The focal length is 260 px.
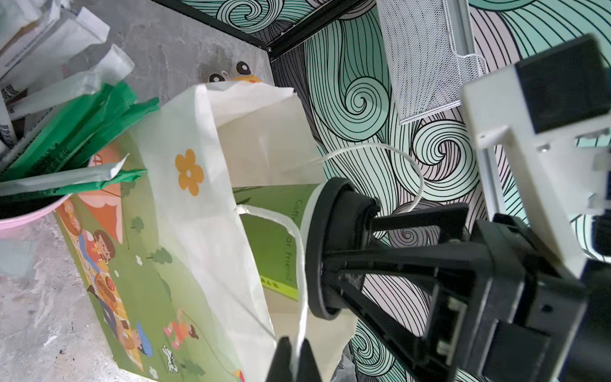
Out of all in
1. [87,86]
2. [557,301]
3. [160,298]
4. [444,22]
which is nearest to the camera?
[557,301]

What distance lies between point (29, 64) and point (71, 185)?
0.070 m

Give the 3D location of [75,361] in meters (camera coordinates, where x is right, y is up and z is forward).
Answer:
(-0.247, -0.171, 0.261)

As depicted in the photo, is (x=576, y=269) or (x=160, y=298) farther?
(x=160, y=298)

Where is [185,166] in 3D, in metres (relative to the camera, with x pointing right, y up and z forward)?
(-0.070, 0.013, 0.149)

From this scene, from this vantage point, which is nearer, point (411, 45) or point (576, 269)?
point (576, 269)

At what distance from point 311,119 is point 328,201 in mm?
612

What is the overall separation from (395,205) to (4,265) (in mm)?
667

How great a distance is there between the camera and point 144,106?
6.01 inches

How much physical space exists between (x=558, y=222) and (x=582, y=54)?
62mm

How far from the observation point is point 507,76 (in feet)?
0.394

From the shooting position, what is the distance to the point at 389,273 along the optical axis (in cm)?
13.2

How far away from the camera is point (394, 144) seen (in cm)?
64.9

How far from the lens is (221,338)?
0.166 m

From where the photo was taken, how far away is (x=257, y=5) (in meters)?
0.588

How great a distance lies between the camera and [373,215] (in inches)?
7.15

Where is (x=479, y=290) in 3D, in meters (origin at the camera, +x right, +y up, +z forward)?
(0.066, -0.036, 0.104)

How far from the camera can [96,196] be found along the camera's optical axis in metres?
0.200

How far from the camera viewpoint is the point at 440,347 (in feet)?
0.391

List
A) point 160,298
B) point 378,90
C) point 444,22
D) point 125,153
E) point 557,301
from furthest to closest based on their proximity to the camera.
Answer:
point 378,90 → point 444,22 → point 160,298 → point 125,153 → point 557,301

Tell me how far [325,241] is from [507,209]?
1.858 feet

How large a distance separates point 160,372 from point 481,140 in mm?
302

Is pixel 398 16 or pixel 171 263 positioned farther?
pixel 398 16
